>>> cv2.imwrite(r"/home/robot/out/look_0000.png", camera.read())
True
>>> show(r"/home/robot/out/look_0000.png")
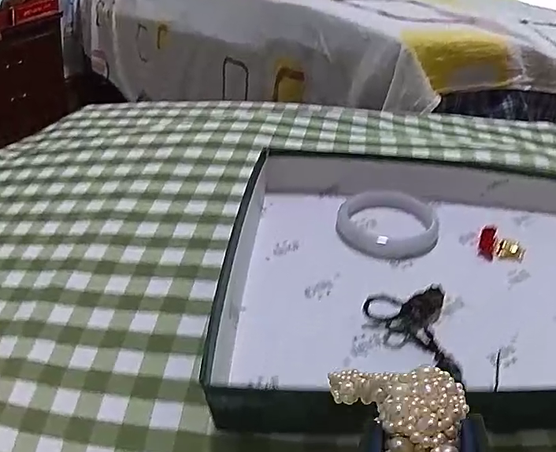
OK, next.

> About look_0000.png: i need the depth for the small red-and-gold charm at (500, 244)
approx. 307 millimetres
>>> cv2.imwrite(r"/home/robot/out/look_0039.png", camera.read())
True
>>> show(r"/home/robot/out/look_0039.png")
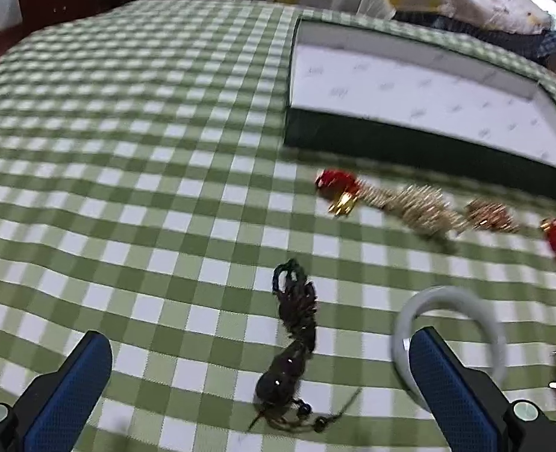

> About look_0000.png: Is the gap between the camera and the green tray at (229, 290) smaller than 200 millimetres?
no
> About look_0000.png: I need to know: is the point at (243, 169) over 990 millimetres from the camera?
no
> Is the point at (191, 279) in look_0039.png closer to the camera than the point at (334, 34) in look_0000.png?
yes
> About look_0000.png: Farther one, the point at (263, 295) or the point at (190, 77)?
the point at (190, 77)
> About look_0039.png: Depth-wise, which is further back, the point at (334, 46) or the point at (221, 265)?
the point at (334, 46)
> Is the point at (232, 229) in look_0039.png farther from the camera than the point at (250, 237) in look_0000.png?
no
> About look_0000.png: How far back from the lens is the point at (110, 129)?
approx. 528 millimetres
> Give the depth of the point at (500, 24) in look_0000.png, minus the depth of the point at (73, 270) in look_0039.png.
711 millimetres
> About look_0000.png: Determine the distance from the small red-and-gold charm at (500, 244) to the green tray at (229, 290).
approx. 189 millimetres
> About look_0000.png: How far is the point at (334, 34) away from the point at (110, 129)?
approx. 346 millimetres
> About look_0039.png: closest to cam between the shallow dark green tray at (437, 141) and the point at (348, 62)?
the shallow dark green tray at (437, 141)
